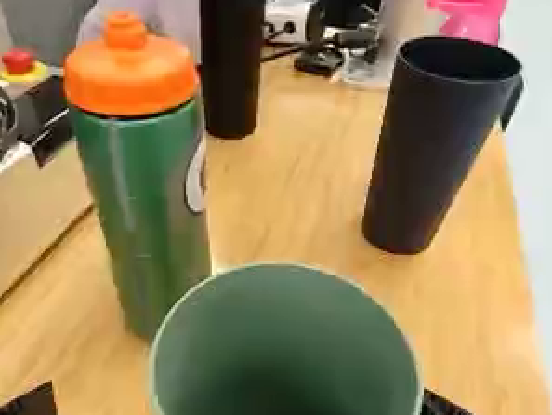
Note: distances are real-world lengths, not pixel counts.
the spot at pixel (x=359, y=54) / the spot at pixel (x=2, y=240) distance ... 635 millimetres
the spot at pixel (x=359, y=54) distance to camera ... 795 millimetres
distance camera to the spot at pixel (x=106, y=129) ... 221 millimetres
the spot at pixel (x=25, y=257) distance from viewpoint ... 360 millimetres
d(the spot at pixel (x=106, y=129), the spot at pixel (x=333, y=406)) ... 173 millimetres
the spot at pixel (x=333, y=406) depth value ... 200 millimetres
farther from lens, the spot at pixel (x=420, y=23) or the spot at pixel (x=2, y=240) ... The spot at pixel (x=420, y=23)
